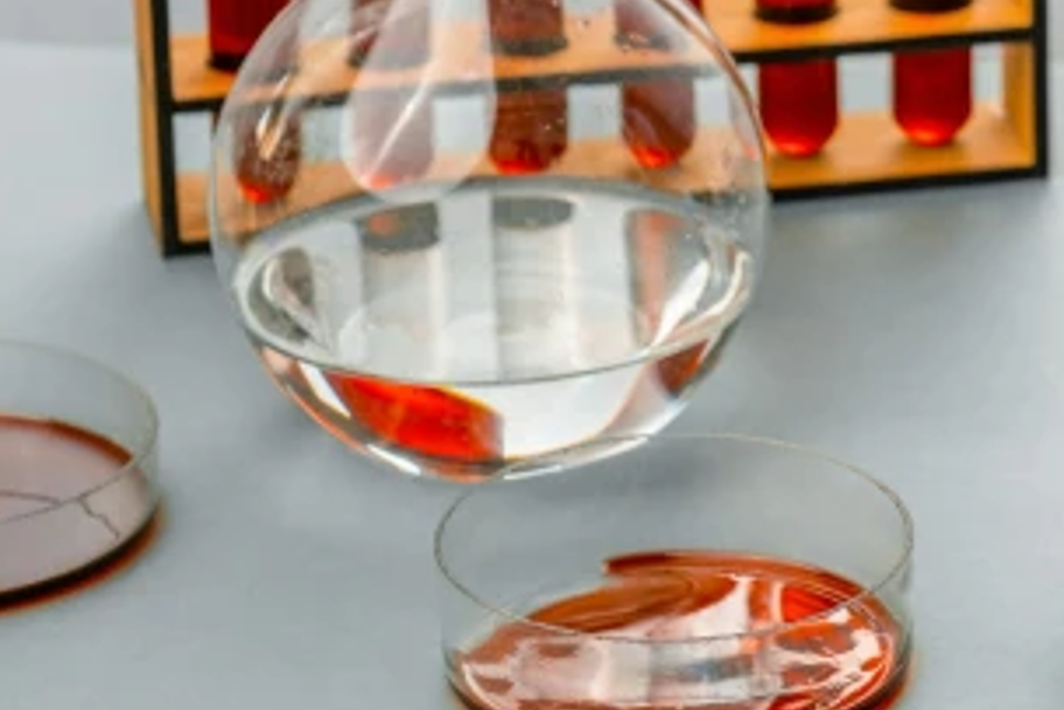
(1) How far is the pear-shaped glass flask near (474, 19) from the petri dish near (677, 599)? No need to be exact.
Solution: The distance of the pear-shaped glass flask near (474, 19) from the petri dish near (677, 599) is about 13 cm.
